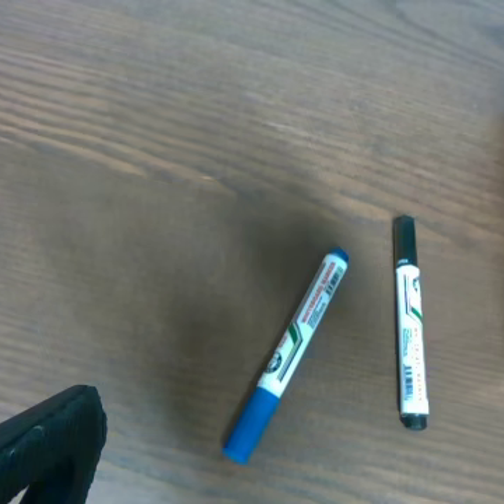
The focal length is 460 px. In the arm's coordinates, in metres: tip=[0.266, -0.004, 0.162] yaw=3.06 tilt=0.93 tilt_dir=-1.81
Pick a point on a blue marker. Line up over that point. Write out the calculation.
Blue marker: pixel (258, 412)
Going straight down, the gripper lands at: (244, 451)
Gap right in the image: about 0.006 m
Gap up in the image: about 0.020 m
Image right, in the arm's axes = (cos(yaw), sin(yaw)) = (cos(3.06), sin(3.06)) = (-0.997, 0.082)
Image up, in the arm's axes = (-sin(yaw), cos(yaw)) = (-0.082, -0.997)
Move = gap right * image right + gap up * image up = 0.006 * (-0.997, 0.082) + 0.020 * (-0.082, -0.997) = (-0.008, -0.019) m
New position = tip + move = (0.266, -0.004) + (-0.008, -0.019) = (0.258, -0.023) m
Length of the move = sqrt((-0.008)^2 + (-0.019)^2) = 0.021 m
Lined up already (within 0.02 m)? 0.021 >= 0.02, so no
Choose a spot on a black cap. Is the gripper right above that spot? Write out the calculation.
Black cap: pixel (405, 223)
Going straight down, the gripper lands at: (244, 451)
Gap right in the image: about 0.102 m
Gap up in the image: about 0.149 m
Image right, in the arm's axes = (cos(yaw), sin(yaw)) = (cos(3.06), sin(3.06)) = (-0.997, 0.082)
Image up, in the arm's axes = (-sin(yaw), cos(yaw)) = (-0.082, -0.997)
Move = gap right * image right + gap up * image up = 0.102 * (-0.997, 0.082) + 0.149 * (-0.082, -0.997) = (-0.114, -0.140) m
New position = tip + move = (0.266, -0.004) + (-0.114, -0.140) = (0.152, -0.144) m
Length of the move = sqrt((-0.114)^2 + (-0.140)^2) = 0.181 m
Lined up (within 0.02 m)? 0.181 >= 0.02, so no
